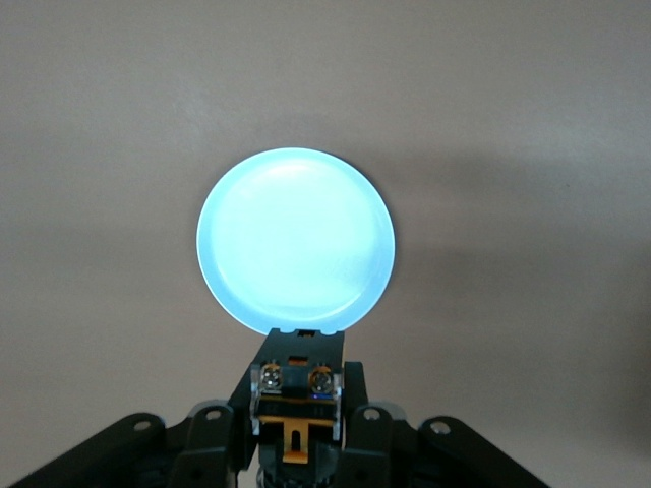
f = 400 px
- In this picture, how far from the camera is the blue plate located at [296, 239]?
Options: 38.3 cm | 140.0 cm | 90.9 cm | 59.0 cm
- 38.3 cm
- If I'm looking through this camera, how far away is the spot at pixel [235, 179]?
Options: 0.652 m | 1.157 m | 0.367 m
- 0.367 m
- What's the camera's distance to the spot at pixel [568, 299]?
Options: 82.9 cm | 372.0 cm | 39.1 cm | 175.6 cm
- 39.1 cm
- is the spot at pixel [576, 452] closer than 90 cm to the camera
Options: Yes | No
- Yes
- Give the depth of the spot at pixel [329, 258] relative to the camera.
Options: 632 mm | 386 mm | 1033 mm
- 386 mm
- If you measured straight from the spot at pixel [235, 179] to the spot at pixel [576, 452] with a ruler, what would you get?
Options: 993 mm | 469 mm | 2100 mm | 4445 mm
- 469 mm
